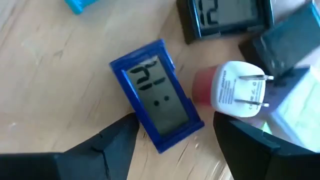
Operator: Let's figure out how wide the little clock at (x=157, y=100) is. (in cm) Leave out the unit.
Robot: 3.0
Operator: So how long's the little clock at (x=157, y=100)? (in cm) Leave out the unit.
Robot: 5.9
Operator: distance from camera to the plug at (x=232, y=90)? (in cm) Leave out the unit.
Robot: 8.2
